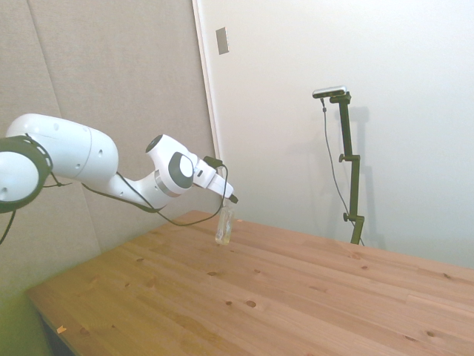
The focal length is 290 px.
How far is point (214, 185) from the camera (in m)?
0.838
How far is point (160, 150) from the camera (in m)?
0.773
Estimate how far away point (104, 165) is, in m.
0.577
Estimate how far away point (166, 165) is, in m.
0.744
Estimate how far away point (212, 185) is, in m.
0.837
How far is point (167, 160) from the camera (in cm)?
75.3
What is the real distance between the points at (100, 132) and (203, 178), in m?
0.320
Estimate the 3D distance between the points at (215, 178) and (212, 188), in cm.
3.1
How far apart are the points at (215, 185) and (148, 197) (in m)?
0.187
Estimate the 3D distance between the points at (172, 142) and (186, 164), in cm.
8.5
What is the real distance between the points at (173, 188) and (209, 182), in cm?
12.6
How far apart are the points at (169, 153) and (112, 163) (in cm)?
20.4
